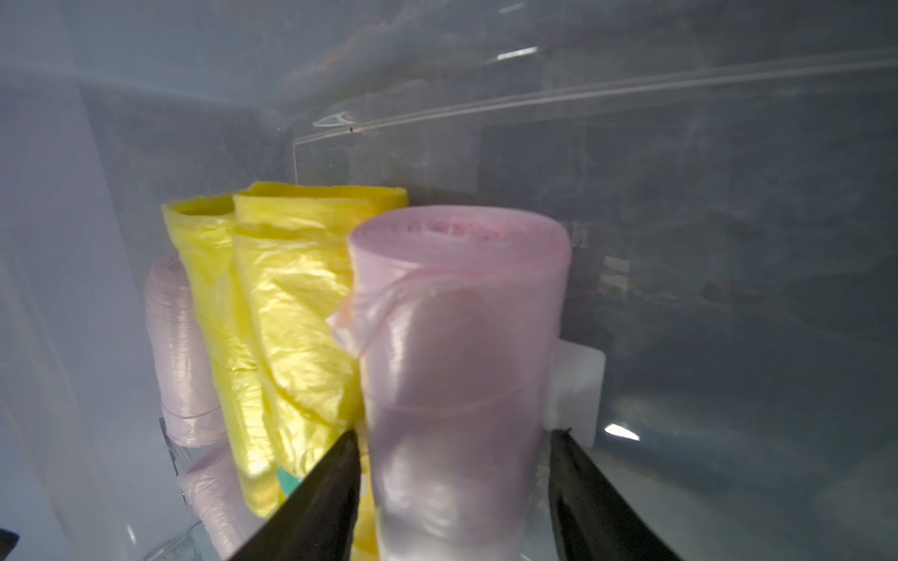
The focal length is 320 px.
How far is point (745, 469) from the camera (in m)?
0.072
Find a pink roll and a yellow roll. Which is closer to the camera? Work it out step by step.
Pink roll: pixel (191, 407), depth ≈ 21.2 cm
Yellow roll: pixel (198, 219), depth ≈ 10.2 cm
Compare the depths: 10.2 < 21.2
Answer: yellow roll
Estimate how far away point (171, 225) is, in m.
0.107
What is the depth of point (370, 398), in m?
0.074
